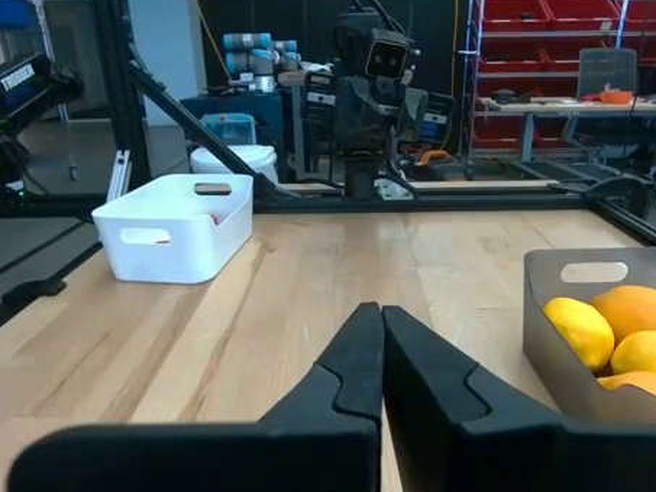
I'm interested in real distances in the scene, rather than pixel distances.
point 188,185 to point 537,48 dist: 382.9 cm
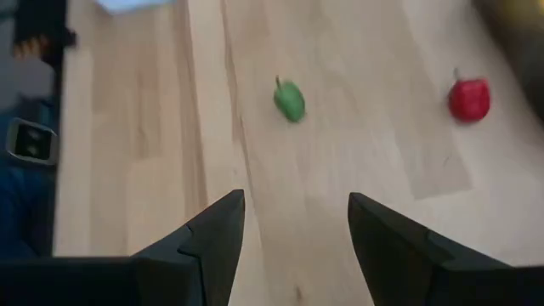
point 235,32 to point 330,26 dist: 10.8 cm
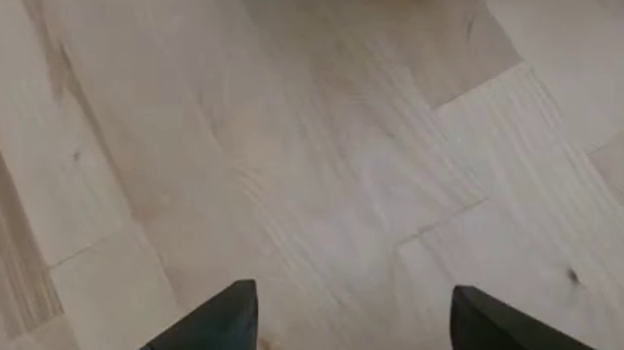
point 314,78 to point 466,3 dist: 8.0 cm
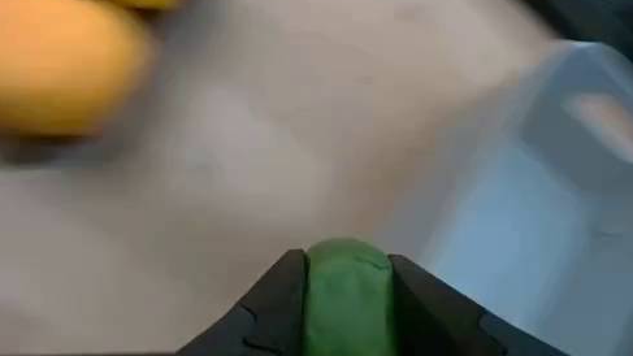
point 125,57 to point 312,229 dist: 12.1 cm
